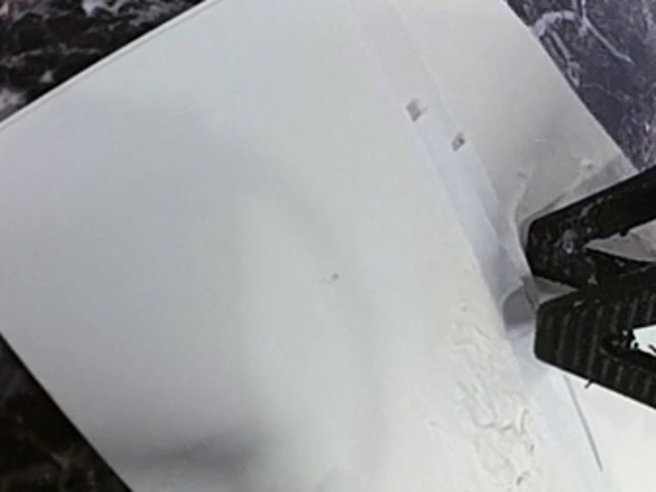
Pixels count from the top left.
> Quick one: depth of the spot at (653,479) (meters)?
0.224 meters.
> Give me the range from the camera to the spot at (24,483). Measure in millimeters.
82 millimeters.
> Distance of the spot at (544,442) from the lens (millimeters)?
167 millimeters.
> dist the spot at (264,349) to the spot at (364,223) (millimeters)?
33 millimeters.
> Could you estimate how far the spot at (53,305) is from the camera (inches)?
3.4 inches.
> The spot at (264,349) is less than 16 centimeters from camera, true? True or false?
True.
